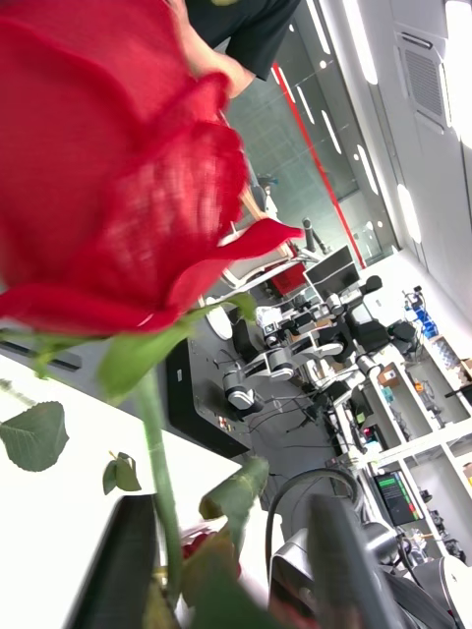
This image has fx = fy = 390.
(1) Which is closer to where the photo was taken from, the spot at pixel (x=402, y=423) or the spot at pixel (x=105, y=453)?
Solution: spot at pixel (x=105, y=453)
(2) Which is farther out, the spot at pixel (x=445, y=538) or the spot at pixel (x=344, y=378)?
Solution: spot at pixel (x=445, y=538)
(3) What depth does the camera see the spot at pixel (x=329, y=12) at, in meters? Digits only.
Solution: 4.86
(4) the depth at the spot at pixel (x=205, y=374), in meters? Digits only.
Solution: 2.58
(5) Find the distance between the spot at pixel (x=105, y=453) and the spot at pixel (x=350, y=46). Answer in meters. Digits only.
Solution: 6.16
(6) What is the direct line distance between the spot at pixel (x=205, y=374) and the spot at pixel (x=329, y=12), in meters? Digits only.
Solution: 5.04
(7) The spot at pixel (x=350, y=46) is how far from the camera, in meters? Digits only.
Solution: 5.11
(8) Calculate the distance from the spot at pixel (x=402, y=423) to the spot at pixel (x=344, y=378). Answer in meters. Digits only.
Solution: 3.96
